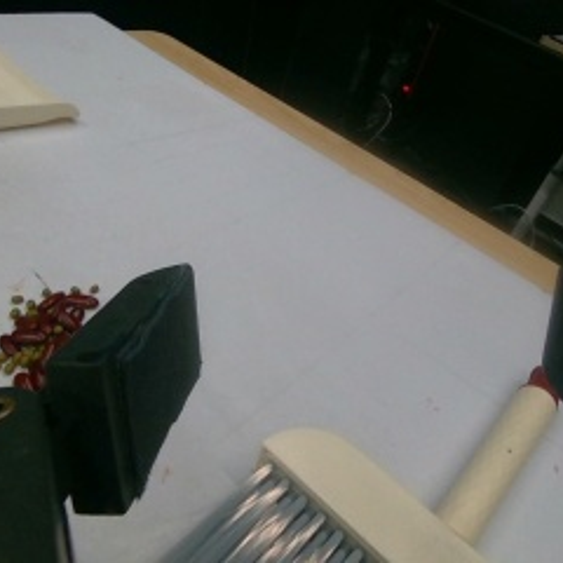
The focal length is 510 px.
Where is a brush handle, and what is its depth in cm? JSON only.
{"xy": [472, 498], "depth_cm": 24.0}
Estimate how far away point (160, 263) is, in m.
0.308
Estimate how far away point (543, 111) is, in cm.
160.5
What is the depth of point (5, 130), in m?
0.369
